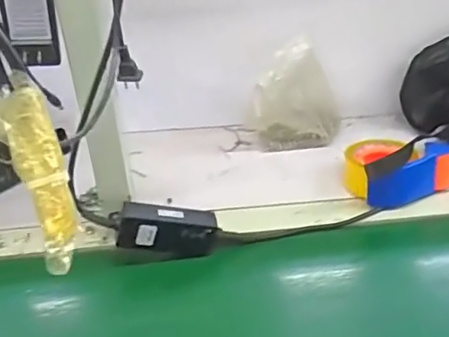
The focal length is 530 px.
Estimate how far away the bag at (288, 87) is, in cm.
84.9
